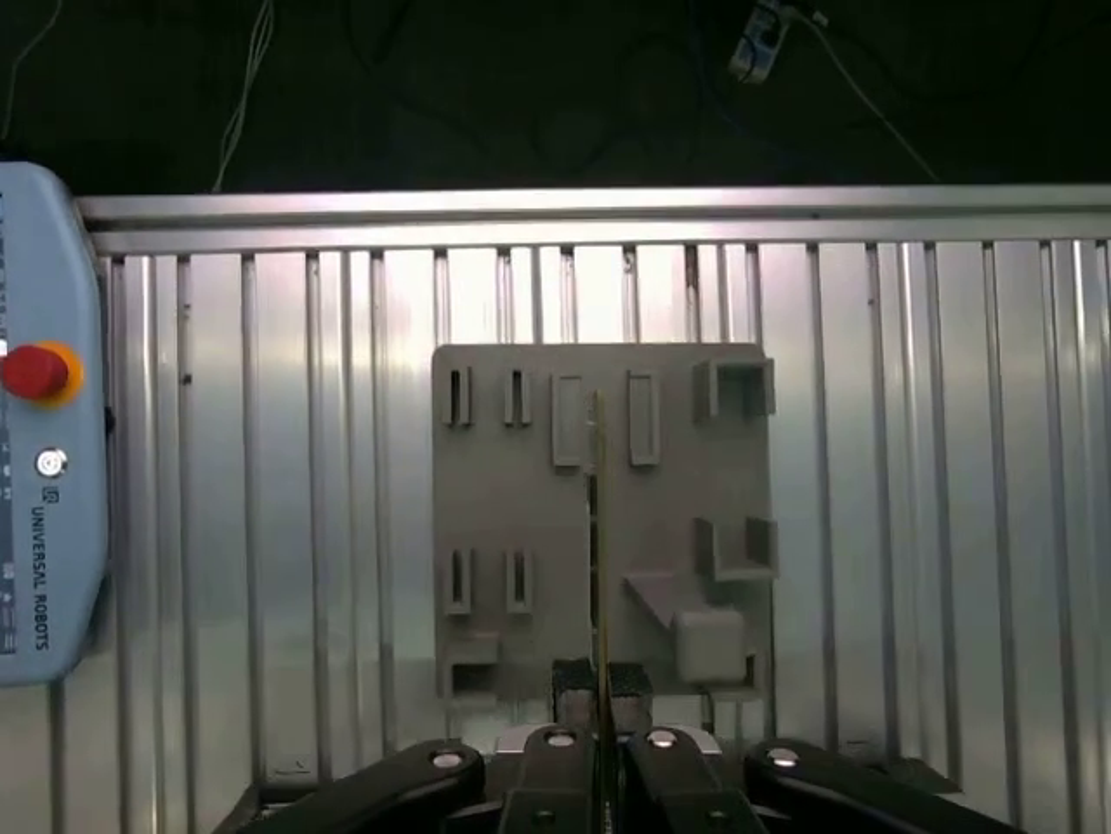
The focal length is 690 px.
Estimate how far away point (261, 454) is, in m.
0.422
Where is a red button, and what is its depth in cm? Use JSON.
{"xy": [37, 370], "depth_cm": 36.4}
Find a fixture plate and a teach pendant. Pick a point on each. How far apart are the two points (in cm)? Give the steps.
Fixture plate: pixel (521, 504), depth ≈ 41.9 cm
Teach pendant: pixel (44, 522), depth ≈ 38.0 cm
Gap in the image plane ≈ 26.5 cm
Depth gap = 41.9 - 38.0 = 3.9 cm
Straight-line distance = sqrt(gap in the image plane^2 + depth gap^2) = sqrt(26.5^2 + 3.9^2) = 26.8 cm
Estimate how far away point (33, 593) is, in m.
0.378
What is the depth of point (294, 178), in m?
1.227
